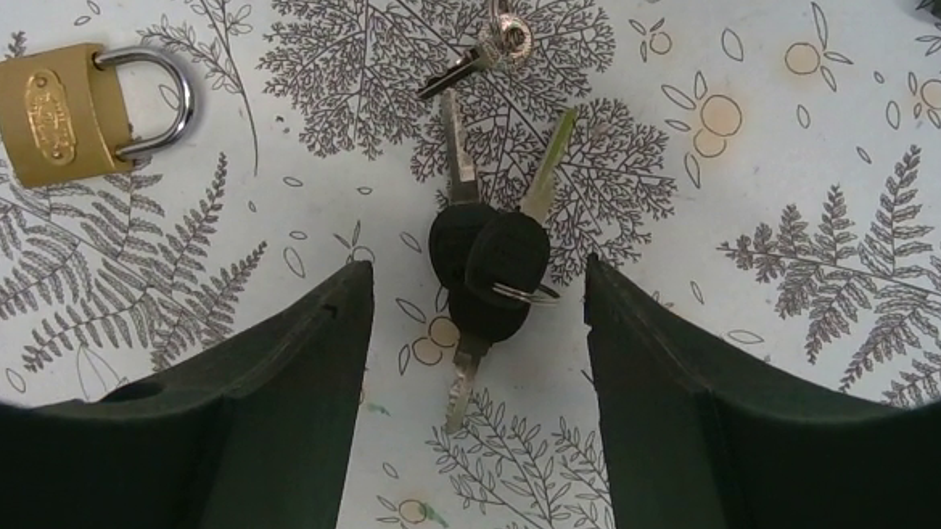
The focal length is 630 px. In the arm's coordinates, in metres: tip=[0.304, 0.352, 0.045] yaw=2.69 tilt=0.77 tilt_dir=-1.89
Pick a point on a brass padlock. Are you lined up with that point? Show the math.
Brass padlock: pixel (81, 108)
Going straight down, the gripper lands at: (483, 265)
Offset right in the picture ~ -0.113 m
Offset up in the picture ~ 0.040 m
Picture right, in the arm's axes = (cos(yaw), sin(yaw)) = (cos(2.69), sin(2.69)) = (-0.900, 0.436)
Picture up, in the arm's axes = (-sin(yaw), cos(yaw)) = (-0.436, -0.900)
Move = offset right * picture right + offset up * picture up = -0.113 * (-0.900, 0.436) + 0.040 * (-0.436, -0.900) = (0.084, -0.085) m
New position = tip + move = (0.304, 0.352) + (0.084, -0.085) = (0.388, 0.267) m
Length of the move = sqrt(0.084**2 + (-0.085)**2) = 0.120 m
Lined up (within 0.02 m)? 0.120 >= 0.02, so no
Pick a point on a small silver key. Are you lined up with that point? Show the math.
Small silver key: pixel (486, 55)
Going straight down, the gripper lands at: (483, 265)
Offset right in the picture ~ 0.000 m
Offset up in the picture ~ 0.053 m
Picture right, in the arm's axes = (cos(yaw), sin(yaw)) = (cos(2.69), sin(2.69)) = (-0.900, 0.436)
Picture up, in the arm's axes = (-sin(yaw), cos(yaw)) = (-0.436, -0.900)
Move = offset right * picture right + offset up * picture up = 0.000 * (-0.900, 0.436) + 0.053 * (-0.436, -0.900) = (-0.023, -0.048) m
New position = tip + move = (0.304, 0.352) + (-0.023, -0.048) = (0.281, 0.304) m
Length of the move = sqrt((-0.023)**2 + (-0.048)**2) = 0.053 m
Lined up (within 0.02 m)? 0.053 >= 0.02, so no
